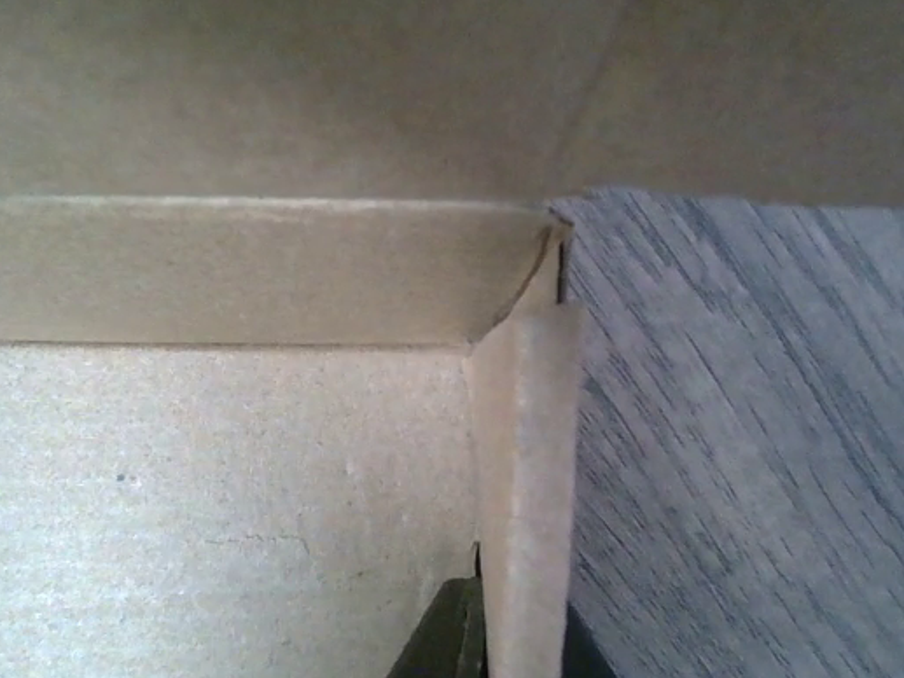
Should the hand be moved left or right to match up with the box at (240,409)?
Left.

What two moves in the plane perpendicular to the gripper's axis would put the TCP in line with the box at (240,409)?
Left by 39 mm, then up by 24 mm.

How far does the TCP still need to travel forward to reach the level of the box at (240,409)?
Approximately 17 mm.

